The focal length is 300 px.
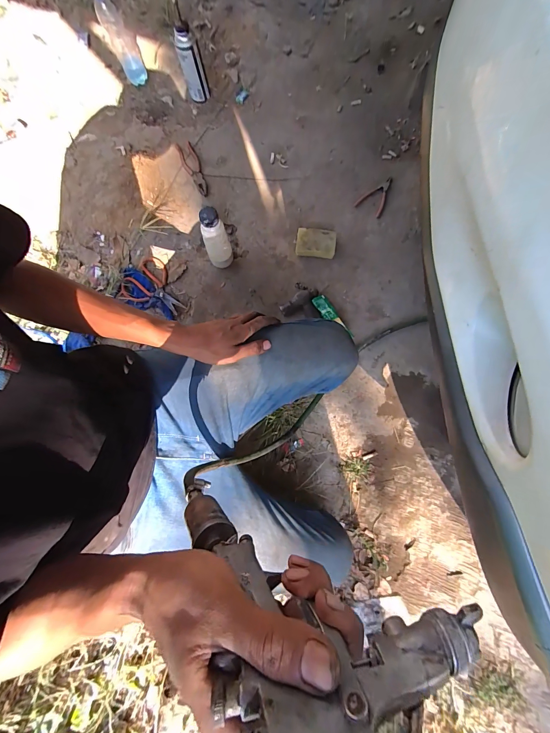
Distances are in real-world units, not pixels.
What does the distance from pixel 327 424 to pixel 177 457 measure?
37.2 centimetres

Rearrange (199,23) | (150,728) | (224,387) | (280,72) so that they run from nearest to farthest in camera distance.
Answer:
1. (224,387)
2. (150,728)
3. (280,72)
4. (199,23)

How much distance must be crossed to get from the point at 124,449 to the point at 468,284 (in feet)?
1.479

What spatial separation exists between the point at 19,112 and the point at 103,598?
1.543 m

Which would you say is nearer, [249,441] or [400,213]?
[249,441]

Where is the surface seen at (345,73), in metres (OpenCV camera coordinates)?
(0.231, -0.951, 0.985)

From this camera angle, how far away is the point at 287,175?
0.914 m

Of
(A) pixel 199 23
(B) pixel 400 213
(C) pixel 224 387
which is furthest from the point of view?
(A) pixel 199 23

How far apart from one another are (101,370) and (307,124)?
3.290ft

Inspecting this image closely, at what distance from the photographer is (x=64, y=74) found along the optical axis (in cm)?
113.0

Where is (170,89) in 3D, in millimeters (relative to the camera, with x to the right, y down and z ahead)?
(-353, -938, 1041)

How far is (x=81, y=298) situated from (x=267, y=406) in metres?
0.332

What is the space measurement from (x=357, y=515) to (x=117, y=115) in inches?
57.49

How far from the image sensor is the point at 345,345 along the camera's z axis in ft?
1.877

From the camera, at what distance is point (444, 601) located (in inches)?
25.21

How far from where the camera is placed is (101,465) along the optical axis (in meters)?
0.382

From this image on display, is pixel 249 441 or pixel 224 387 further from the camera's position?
pixel 249 441

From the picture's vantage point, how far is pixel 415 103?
916mm

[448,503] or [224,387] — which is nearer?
[224,387]

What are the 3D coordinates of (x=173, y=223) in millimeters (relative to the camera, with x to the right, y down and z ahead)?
(-292, -415, 891)

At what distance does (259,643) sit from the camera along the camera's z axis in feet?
0.482

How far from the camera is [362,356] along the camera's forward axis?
767 mm

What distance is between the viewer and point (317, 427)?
73.2 cm
